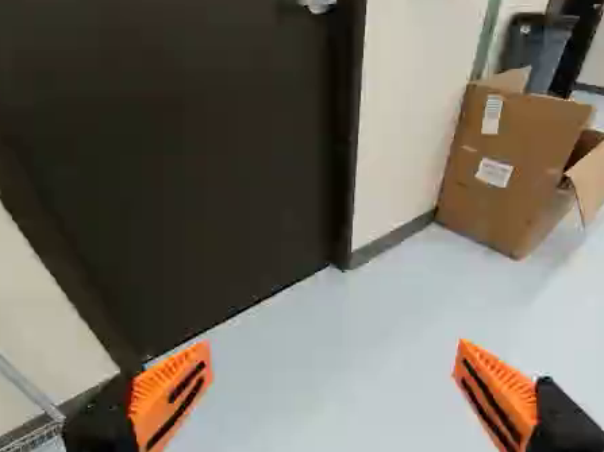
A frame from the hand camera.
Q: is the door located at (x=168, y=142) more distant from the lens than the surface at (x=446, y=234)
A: Nope
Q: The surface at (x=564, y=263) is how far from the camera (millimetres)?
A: 1408 millimetres
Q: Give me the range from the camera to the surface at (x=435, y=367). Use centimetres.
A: 100.9 centimetres
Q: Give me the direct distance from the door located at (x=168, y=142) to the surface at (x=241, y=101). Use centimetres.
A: 22.8 centimetres
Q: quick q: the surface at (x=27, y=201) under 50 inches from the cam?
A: Yep
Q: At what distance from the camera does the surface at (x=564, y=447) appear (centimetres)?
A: 9.2 centimetres
